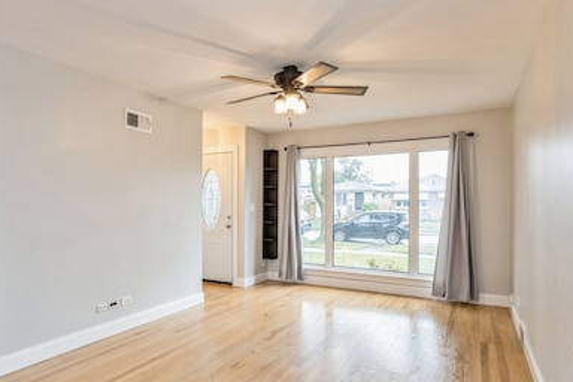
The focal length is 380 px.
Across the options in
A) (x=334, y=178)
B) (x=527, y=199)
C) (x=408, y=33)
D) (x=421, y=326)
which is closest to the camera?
(x=408, y=33)

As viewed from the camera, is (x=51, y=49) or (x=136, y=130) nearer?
(x=51, y=49)

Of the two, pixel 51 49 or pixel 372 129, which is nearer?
pixel 51 49

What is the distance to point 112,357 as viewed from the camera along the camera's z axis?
121 inches

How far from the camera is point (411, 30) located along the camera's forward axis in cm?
285

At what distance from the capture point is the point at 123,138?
3.82 meters

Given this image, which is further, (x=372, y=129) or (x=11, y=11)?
(x=372, y=129)

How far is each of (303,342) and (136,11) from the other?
304 cm

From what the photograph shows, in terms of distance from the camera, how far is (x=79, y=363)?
9.67ft

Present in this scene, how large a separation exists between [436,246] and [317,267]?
1812 millimetres

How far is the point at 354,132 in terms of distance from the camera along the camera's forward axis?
19.8ft

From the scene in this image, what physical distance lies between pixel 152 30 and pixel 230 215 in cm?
373

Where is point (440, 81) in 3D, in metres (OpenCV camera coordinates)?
(1.51, -1.08, 4.00)

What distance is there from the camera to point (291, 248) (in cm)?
620

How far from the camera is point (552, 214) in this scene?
237 cm

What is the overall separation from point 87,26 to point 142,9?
0.49 metres

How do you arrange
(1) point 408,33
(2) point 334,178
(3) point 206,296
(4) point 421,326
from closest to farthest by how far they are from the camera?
1. (1) point 408,33
2. (4) point 421,326
3. (3) point 206,296
4. (2) point 334,178

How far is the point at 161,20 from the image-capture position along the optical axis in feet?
8.40

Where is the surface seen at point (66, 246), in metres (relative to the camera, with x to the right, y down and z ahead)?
(-1.97, 0.50, 3.22)

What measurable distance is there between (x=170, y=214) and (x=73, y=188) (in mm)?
1275

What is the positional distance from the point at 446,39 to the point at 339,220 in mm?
3538

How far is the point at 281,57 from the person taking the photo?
3221 millimetres

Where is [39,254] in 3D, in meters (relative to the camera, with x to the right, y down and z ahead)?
(-2.08, 0.53, 3.01)
